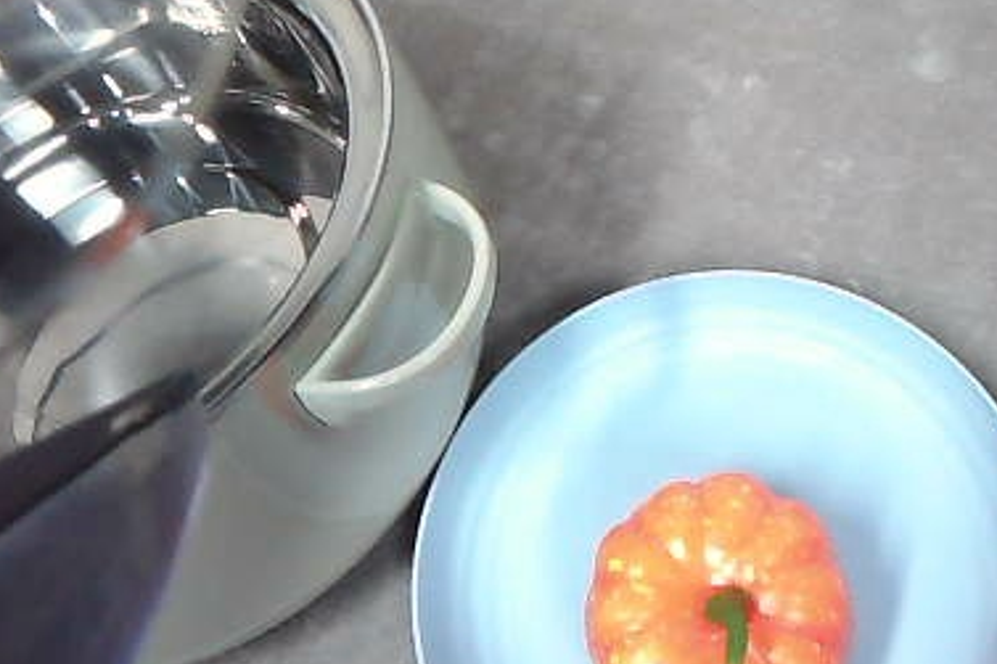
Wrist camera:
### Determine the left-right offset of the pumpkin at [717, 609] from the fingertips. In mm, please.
right: 25

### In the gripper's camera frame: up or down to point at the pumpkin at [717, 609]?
down

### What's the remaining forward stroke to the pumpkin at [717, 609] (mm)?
147

